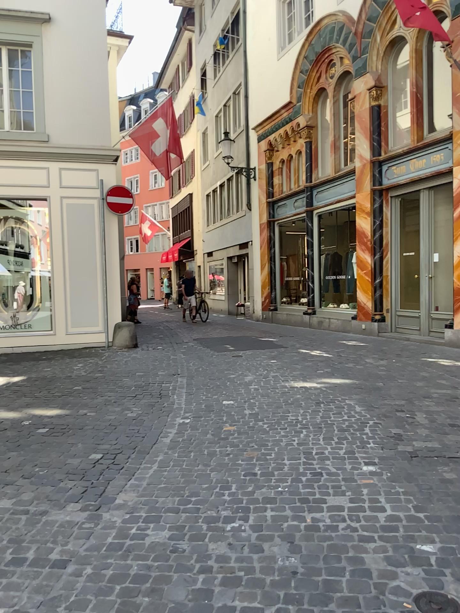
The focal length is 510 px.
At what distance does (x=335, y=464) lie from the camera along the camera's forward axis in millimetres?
3504

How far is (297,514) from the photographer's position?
2793 millimetres

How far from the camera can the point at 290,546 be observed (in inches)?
97.6

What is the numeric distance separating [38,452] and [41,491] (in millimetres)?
752

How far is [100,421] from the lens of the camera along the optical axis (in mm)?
4719

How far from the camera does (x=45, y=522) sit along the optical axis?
2.83 metres

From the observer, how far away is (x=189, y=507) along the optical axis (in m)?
2.95

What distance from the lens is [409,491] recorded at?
305 cm

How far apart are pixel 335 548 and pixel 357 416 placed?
7.34 feet

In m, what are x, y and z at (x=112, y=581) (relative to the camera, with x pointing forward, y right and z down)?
(2.27, -0.53, 1.23)

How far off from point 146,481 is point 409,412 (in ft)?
8.39

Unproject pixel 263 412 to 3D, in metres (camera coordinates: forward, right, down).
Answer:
(4.88, 0.31, 1.03)

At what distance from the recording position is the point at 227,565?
2340 millimetres

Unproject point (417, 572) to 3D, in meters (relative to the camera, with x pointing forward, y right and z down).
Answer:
(2.25, 0.82, 1.18)

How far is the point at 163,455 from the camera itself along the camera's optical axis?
3893 millimetres
